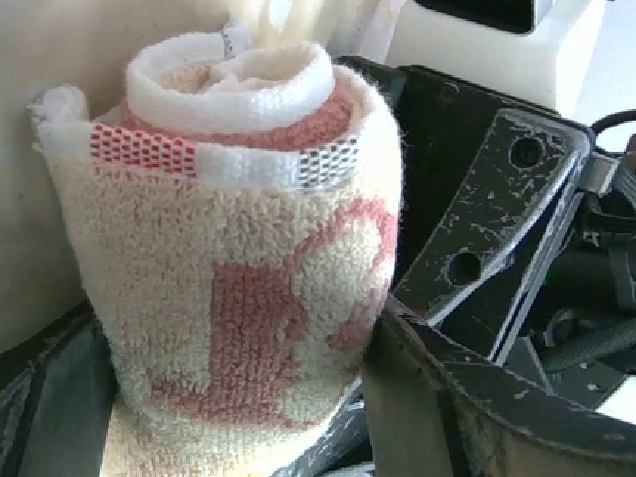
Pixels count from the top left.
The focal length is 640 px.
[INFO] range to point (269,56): 111 mm.
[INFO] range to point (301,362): 120 mm.
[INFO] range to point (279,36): 169 mm.
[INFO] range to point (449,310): 168 mm.
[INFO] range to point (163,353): 115 mm.
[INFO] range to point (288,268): 107 mm.
